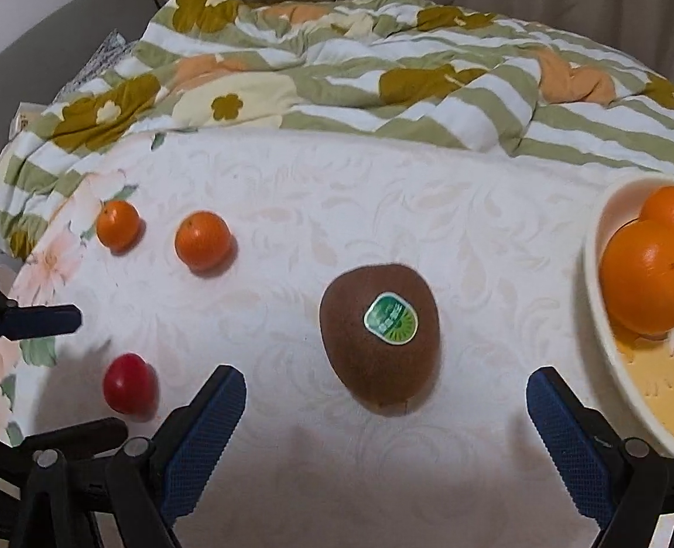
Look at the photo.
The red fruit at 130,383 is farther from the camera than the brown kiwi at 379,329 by 2.6cm.
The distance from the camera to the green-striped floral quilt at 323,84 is 62.8cm.
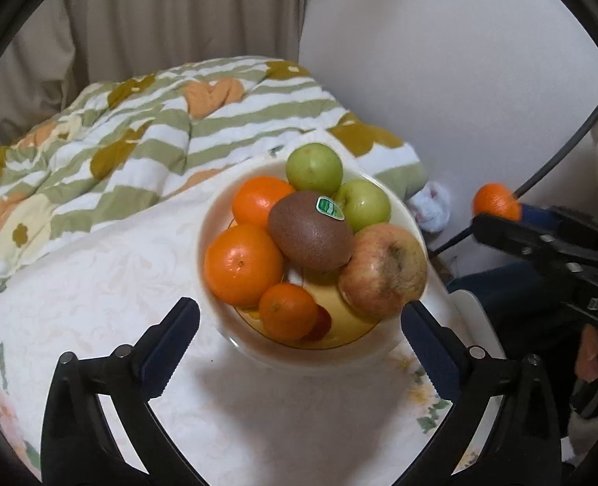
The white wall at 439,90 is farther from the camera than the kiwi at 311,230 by 35.7cm.
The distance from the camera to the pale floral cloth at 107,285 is 17.5cm.
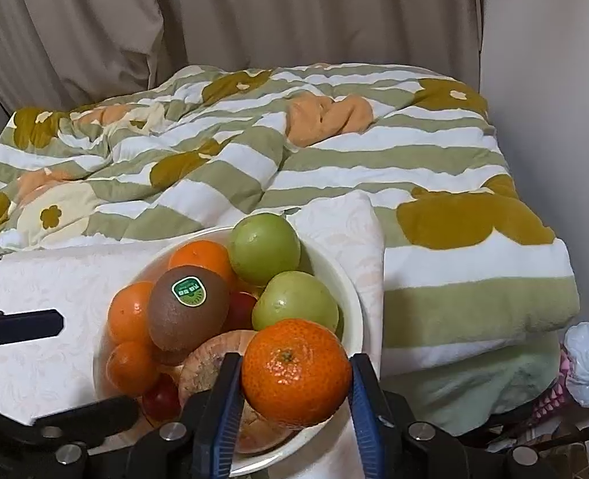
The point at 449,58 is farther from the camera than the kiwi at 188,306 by 94.5cm.
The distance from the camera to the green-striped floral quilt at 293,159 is 75.9cm.
